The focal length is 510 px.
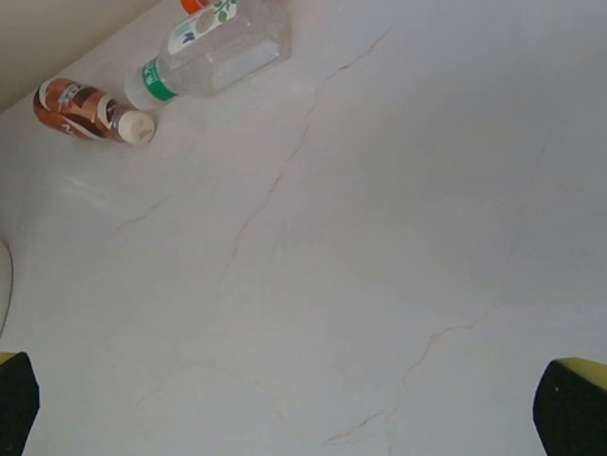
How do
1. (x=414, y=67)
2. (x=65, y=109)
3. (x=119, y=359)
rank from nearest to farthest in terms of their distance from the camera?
1. (x=414, y=67)
2. (x=119, y=359)
3. (x=65, y=109)

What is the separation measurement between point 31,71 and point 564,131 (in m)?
0.697

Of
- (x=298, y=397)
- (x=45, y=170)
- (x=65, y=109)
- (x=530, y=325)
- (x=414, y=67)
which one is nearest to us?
(x=530, y=325)

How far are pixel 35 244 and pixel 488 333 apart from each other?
0.491 metres

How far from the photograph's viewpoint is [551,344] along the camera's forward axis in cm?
24.9

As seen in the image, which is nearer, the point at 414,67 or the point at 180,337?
the point at 414,67

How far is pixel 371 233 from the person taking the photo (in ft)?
1.062

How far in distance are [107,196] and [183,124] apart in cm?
11.2

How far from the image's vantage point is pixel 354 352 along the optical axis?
304mm

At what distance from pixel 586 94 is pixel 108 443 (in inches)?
15.68

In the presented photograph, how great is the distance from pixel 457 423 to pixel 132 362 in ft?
0.843

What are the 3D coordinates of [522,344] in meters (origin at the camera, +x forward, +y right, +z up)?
(0.256, 0.106, -0.056)

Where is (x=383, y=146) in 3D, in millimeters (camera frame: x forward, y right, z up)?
(340, 52, 54)

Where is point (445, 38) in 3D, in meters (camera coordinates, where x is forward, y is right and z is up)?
(0.340, 0.095, 0.127)

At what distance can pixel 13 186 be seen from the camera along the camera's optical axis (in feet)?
2.122

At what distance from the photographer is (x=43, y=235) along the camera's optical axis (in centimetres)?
55.7

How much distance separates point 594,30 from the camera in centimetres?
28.6

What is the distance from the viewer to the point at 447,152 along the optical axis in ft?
1.026

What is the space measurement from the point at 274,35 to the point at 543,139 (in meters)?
0.229

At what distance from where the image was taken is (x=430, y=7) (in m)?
0.357

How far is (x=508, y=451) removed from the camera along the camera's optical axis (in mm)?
245

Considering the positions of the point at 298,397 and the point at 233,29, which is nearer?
the point at 298,397

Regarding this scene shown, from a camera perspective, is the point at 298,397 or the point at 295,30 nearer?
the point at 298,397
